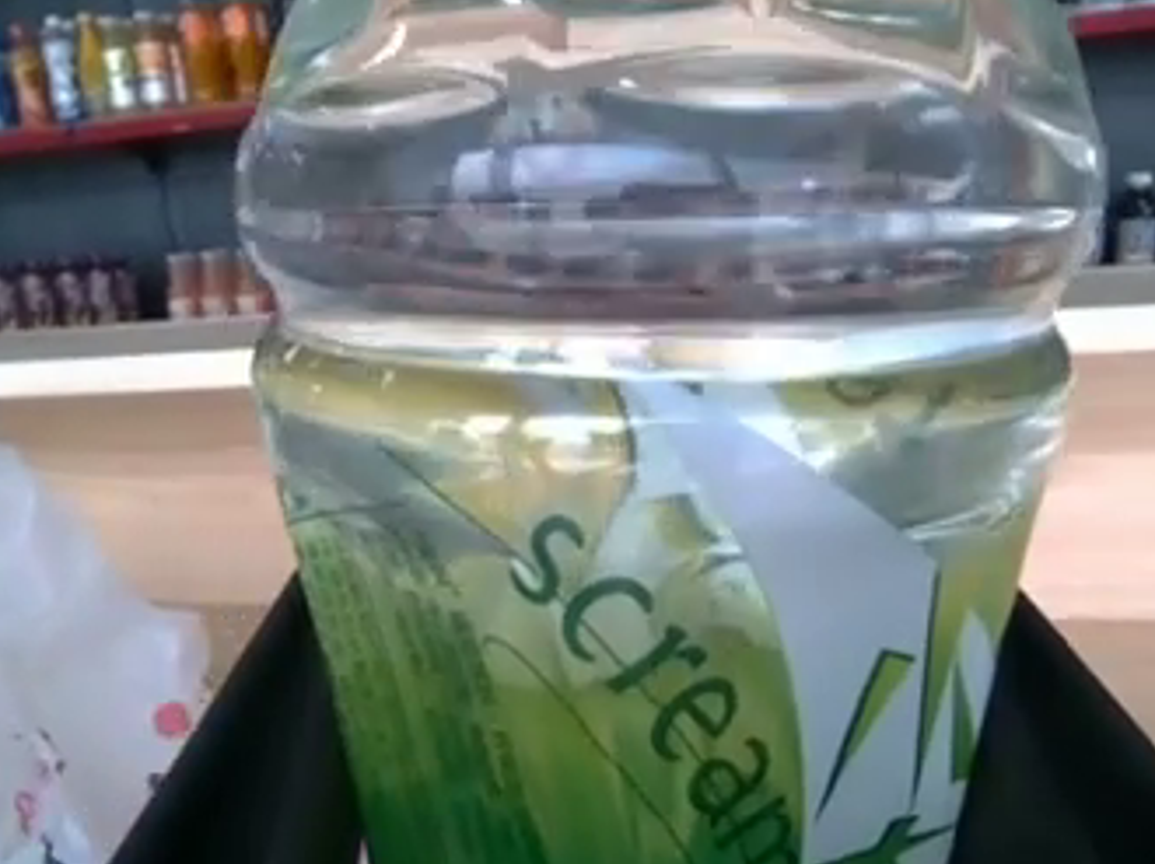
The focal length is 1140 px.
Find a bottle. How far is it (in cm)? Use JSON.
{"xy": [645, 466], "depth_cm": 7.3}
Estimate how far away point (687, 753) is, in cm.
8.0
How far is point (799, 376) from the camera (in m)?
0.073
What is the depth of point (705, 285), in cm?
7.3
